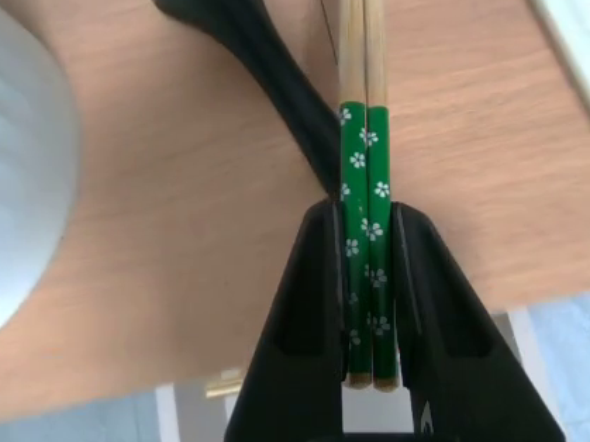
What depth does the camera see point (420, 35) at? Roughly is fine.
225 millimetres.
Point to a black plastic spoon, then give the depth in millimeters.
(252, 65), 215 millimetres
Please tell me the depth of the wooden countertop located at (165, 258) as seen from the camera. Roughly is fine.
207 millimetres.
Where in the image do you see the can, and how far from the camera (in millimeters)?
Can't see any can.
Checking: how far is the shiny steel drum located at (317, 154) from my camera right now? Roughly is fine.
No shiny steel drum in this image.
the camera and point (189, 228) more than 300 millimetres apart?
No.
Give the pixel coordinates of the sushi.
Not in this picture.
